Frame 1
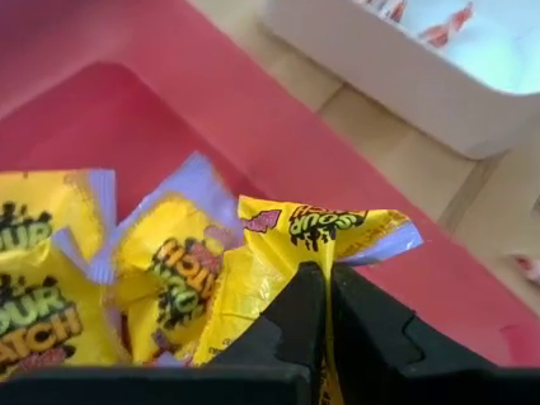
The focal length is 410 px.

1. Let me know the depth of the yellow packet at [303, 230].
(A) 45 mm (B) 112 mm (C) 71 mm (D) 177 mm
B
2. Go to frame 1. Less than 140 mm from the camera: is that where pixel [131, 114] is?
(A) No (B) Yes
A
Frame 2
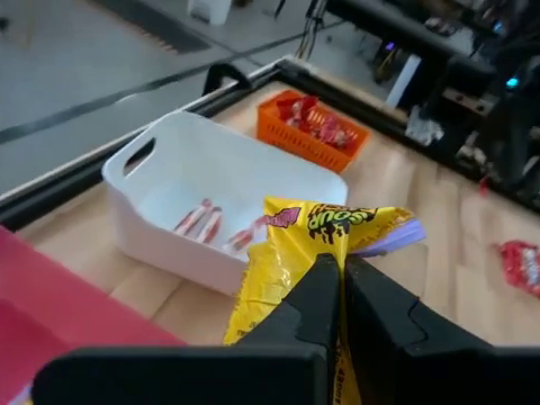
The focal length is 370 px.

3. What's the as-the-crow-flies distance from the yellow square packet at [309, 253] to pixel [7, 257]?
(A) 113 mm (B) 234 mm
B
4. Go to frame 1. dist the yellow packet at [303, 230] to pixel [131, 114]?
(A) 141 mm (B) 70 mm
A
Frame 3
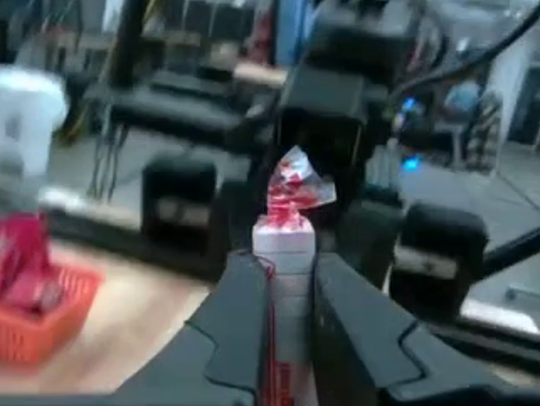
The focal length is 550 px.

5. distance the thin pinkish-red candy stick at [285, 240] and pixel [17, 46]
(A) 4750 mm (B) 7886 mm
A
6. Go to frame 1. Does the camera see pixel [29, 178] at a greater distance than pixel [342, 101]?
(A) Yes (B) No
B
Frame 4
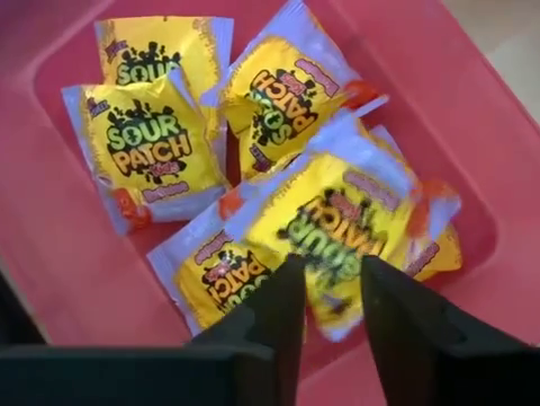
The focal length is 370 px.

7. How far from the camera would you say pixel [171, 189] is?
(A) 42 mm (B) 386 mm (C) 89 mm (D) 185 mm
D
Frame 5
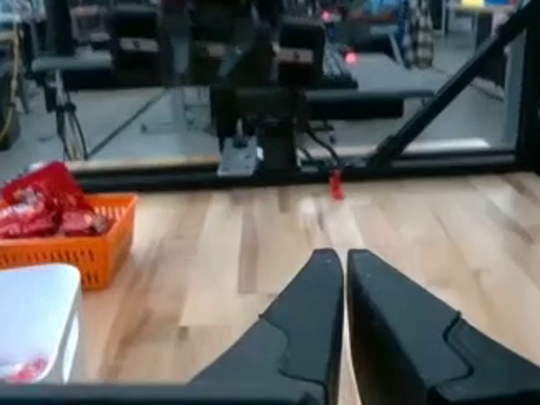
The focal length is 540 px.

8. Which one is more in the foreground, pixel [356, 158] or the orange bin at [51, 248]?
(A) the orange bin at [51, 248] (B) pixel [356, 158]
A
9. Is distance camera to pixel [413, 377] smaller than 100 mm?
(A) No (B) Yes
B
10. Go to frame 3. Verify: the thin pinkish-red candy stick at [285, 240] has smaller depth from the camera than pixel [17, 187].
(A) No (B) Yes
B
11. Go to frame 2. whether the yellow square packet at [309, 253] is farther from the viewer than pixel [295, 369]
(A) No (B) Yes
B
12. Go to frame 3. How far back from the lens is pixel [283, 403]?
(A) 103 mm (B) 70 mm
A
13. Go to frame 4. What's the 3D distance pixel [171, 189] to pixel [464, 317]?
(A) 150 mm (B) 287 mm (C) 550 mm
A
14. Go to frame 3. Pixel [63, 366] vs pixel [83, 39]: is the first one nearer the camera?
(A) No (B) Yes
B
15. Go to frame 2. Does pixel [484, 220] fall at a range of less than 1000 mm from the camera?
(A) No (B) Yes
B
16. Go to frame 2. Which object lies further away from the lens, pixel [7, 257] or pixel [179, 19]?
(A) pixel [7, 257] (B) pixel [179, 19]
B
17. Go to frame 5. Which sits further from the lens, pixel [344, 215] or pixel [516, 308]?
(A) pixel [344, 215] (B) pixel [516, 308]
A
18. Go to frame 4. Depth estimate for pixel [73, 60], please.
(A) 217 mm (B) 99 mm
A
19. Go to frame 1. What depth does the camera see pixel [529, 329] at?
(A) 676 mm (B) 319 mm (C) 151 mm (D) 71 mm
C
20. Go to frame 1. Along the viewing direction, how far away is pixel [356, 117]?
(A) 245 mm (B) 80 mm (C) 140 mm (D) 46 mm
A
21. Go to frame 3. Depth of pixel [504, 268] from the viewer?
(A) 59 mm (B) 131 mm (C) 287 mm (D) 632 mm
D
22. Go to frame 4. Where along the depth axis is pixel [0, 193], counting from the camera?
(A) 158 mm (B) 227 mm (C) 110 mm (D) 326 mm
B
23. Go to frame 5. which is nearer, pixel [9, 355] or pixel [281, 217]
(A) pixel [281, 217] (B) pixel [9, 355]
B
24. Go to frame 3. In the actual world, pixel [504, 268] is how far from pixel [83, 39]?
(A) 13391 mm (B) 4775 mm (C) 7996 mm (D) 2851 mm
B
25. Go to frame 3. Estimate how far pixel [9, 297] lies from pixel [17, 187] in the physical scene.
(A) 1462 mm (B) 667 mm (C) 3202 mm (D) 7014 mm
C
